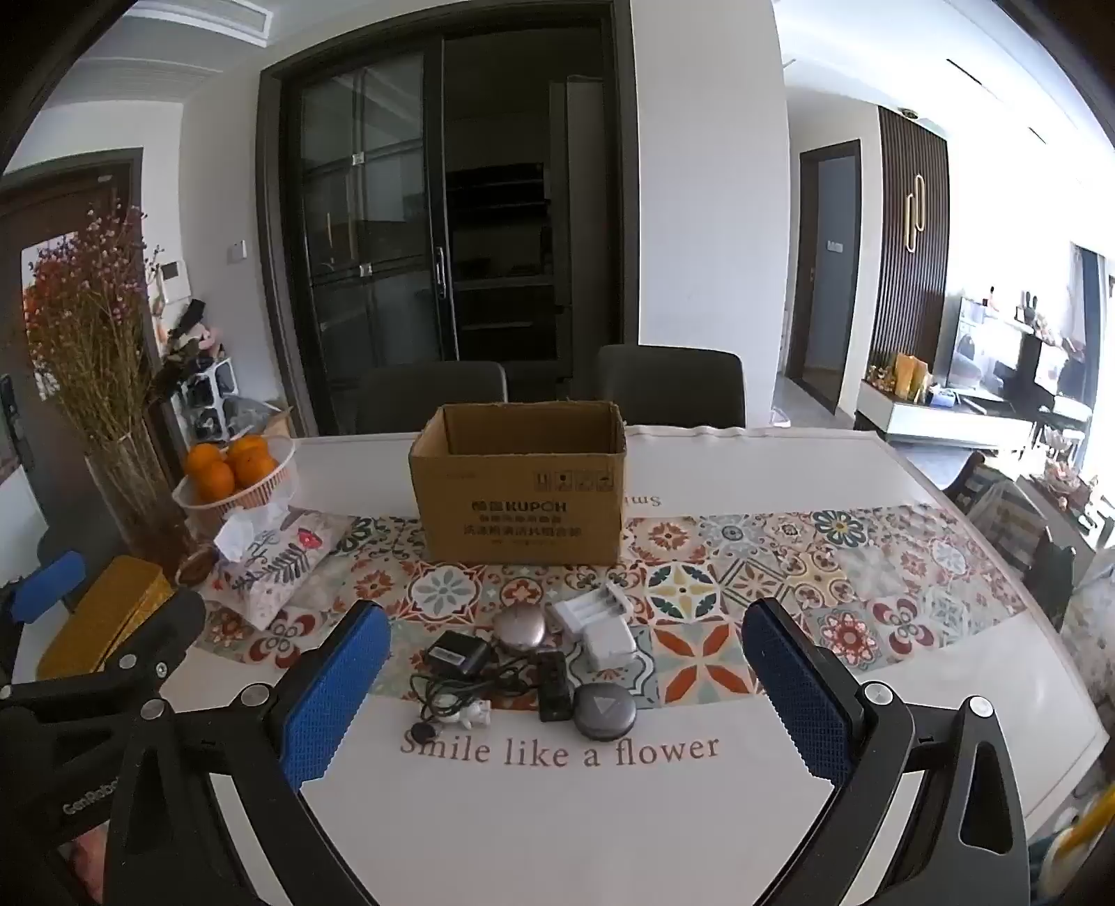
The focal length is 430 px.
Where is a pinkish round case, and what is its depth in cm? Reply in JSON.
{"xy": [519, 628], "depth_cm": 39.8}
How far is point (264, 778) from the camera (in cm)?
4.4
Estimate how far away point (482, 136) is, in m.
1.42
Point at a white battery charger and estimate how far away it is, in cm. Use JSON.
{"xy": [591, 614], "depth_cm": 43.5}
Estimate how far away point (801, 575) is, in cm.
47.0
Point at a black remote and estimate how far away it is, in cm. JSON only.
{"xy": [552, 687], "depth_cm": 34.1}
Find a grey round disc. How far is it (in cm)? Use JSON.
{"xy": [604, 709], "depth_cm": 31.9}
